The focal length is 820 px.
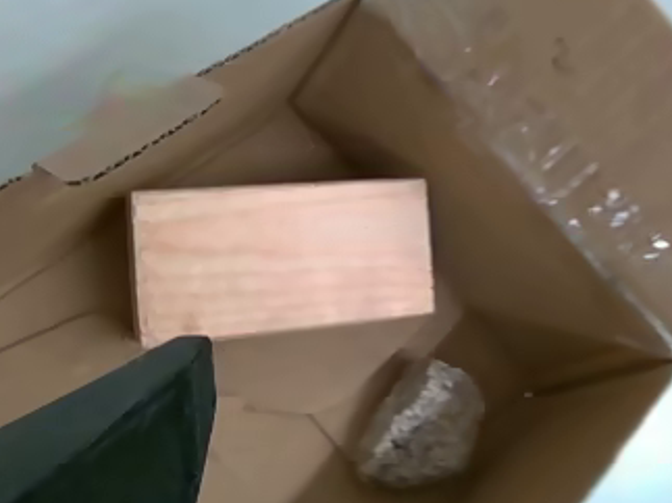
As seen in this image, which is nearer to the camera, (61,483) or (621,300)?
(61,483)

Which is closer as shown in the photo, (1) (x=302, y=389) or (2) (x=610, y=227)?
(2) (x=610, y=227)

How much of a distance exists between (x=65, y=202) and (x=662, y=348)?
0.233 m

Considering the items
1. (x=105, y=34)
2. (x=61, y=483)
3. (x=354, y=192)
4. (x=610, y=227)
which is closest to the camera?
(x=61, y=483)

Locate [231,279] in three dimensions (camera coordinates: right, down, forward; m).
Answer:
(-0.040, 0.011, 0.328)

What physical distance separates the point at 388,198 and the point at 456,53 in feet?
0.231

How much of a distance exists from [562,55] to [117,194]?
0.180m

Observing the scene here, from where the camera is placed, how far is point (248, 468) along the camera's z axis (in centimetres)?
34.9

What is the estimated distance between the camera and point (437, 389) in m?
0.361

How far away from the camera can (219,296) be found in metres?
0.326

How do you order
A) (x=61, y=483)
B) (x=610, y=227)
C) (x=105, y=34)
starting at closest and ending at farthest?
(x=61, y=483) < (x=610, y=227) < (x=105, y=34)

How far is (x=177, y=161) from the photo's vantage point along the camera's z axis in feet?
1.158

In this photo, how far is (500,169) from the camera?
0.319 m

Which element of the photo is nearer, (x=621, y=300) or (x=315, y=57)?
(x=621, y=300)

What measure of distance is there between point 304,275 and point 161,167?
74mm

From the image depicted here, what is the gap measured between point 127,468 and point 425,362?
11.61 inches

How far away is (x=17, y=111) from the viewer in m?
0.365

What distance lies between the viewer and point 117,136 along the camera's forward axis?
0.256m

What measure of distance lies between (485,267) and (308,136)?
11.0 centimetres

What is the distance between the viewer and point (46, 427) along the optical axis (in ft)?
0.261

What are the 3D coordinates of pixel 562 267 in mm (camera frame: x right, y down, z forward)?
(93, 6, 330)

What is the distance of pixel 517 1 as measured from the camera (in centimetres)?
29.6

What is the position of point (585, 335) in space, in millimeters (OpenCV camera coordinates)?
(109, 37, 350)
